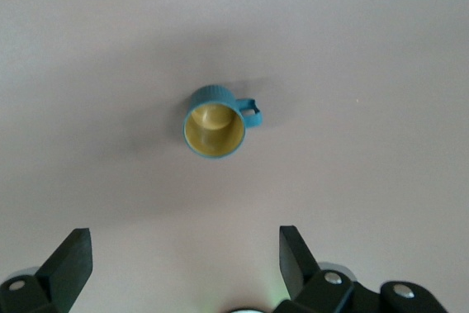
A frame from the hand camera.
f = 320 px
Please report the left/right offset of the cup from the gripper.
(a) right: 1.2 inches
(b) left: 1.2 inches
(a)
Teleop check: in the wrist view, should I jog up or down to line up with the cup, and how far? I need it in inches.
up: 0.3 inches
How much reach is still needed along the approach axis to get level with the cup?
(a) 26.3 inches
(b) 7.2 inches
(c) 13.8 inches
(c)
